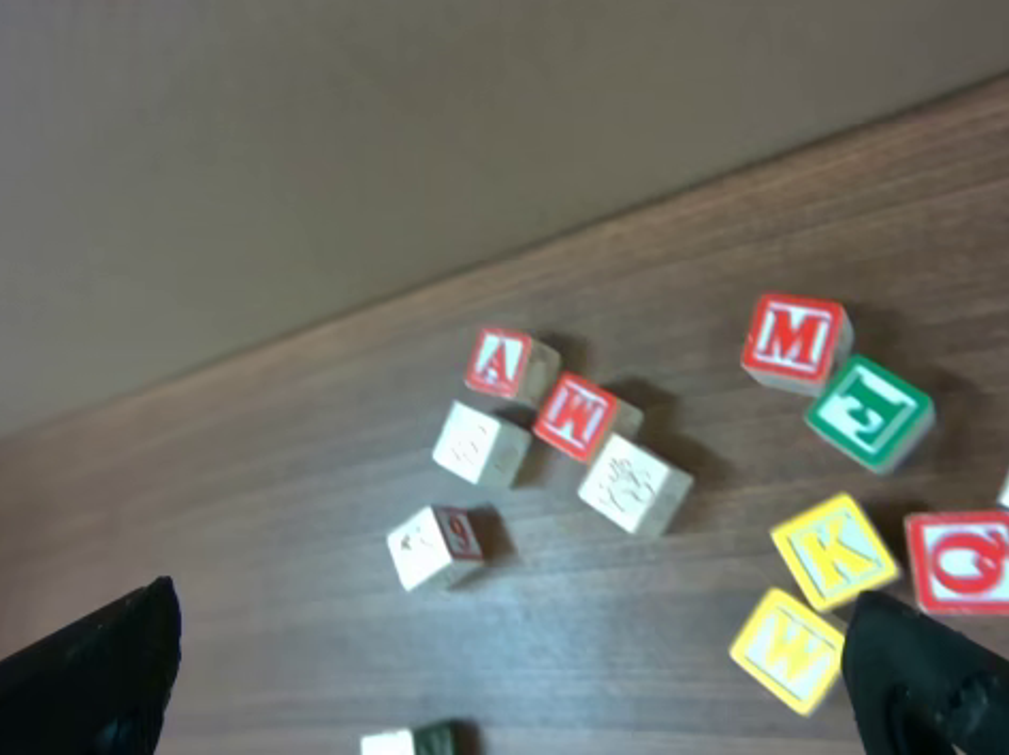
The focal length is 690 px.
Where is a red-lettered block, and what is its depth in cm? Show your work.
Position in the image: (967, 544)
Edge pixels: (971, 512), (971, 613)
Span in pixels = 613 - 512 = 101 px
True span ≈ 3.0 cm
Depth = focal length * true span / span in pixels = 690 * 3.0 / 101 = 20.5 cm
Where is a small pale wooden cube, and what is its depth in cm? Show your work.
Position in the image: (634, 487)
Edge pixels: (593, 464), (675, 513)
Span in pixels = sqrt((675 - 593)^2 + (513 - 464)^2) = 96 px
True span ≈ 4.0 cm
Depth = focal length * true span / span in pixels = 690 * 4.0 / 96 = 28.8 cm
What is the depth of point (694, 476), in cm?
29.1
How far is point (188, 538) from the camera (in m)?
0.461
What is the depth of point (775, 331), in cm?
25.8
